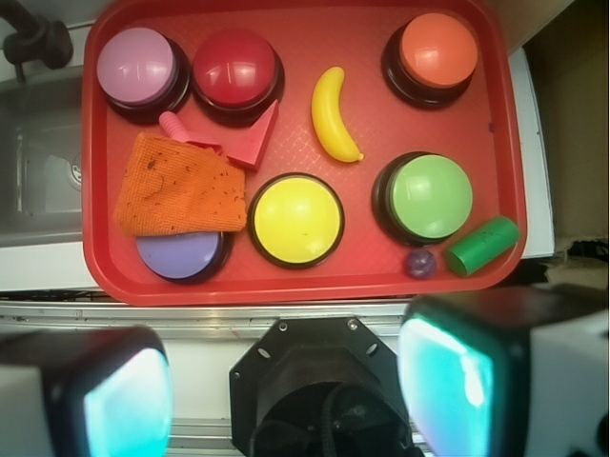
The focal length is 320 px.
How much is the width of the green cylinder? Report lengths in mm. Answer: 30
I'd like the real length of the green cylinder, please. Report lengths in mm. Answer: 73
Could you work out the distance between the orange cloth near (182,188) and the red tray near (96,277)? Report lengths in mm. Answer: 127
